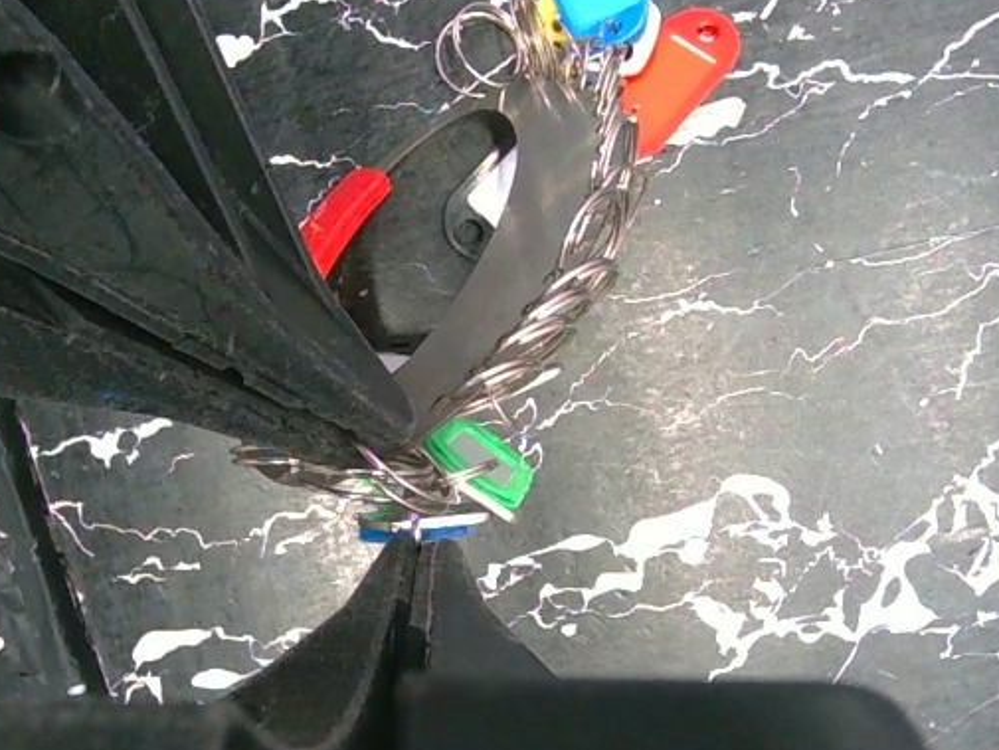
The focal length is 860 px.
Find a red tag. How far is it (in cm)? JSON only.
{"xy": [699, 46], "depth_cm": 22.4}
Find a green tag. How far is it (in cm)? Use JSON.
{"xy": [465, 446], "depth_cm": 15.5}
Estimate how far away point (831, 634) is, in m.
0.253
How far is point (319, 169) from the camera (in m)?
0.238
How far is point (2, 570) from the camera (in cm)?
26.7
